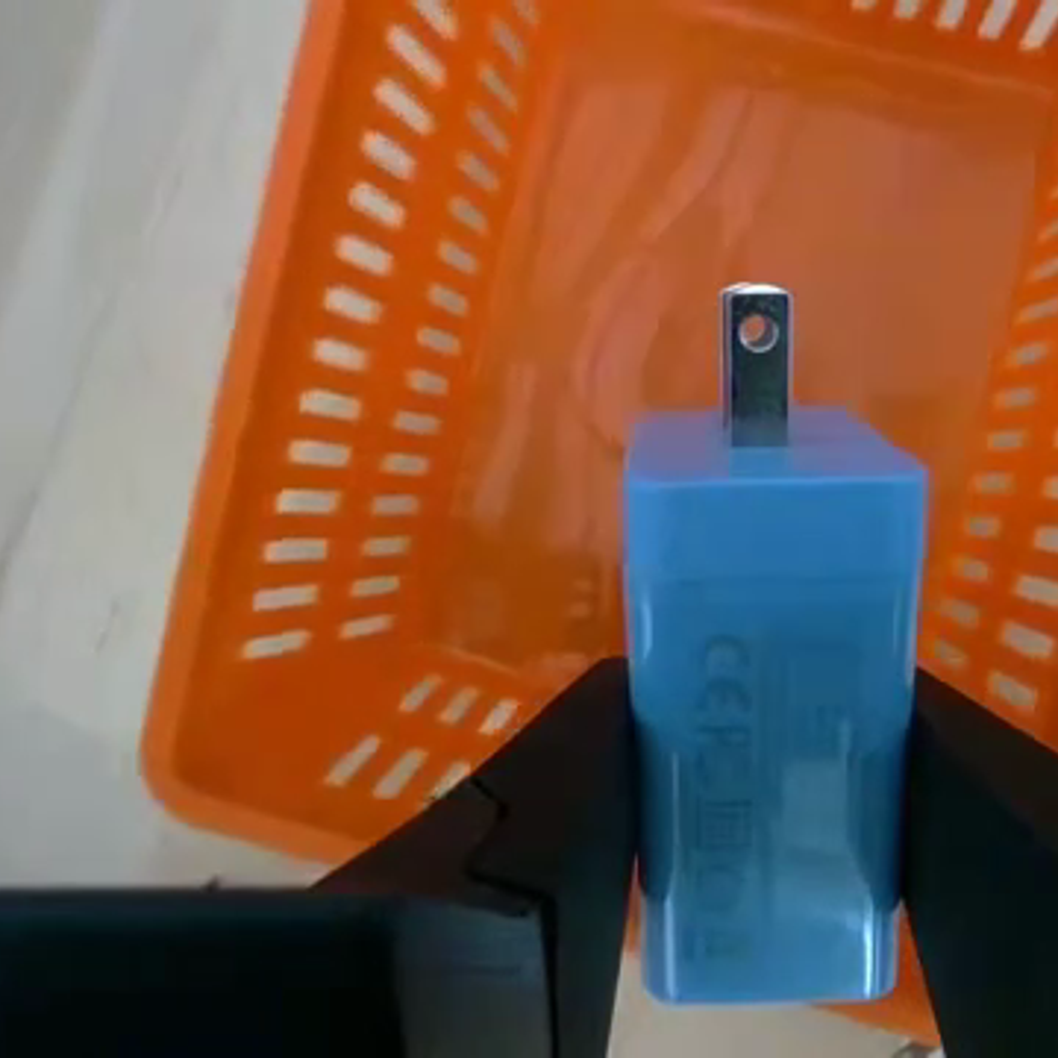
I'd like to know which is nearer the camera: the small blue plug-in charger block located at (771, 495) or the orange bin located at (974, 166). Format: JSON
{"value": "small blue plug-in charger block"}
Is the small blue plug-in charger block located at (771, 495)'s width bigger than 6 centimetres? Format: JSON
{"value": false}
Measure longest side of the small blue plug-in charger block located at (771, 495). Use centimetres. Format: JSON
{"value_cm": 7.3}
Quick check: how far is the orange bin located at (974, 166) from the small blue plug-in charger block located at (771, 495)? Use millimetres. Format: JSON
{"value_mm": 109}
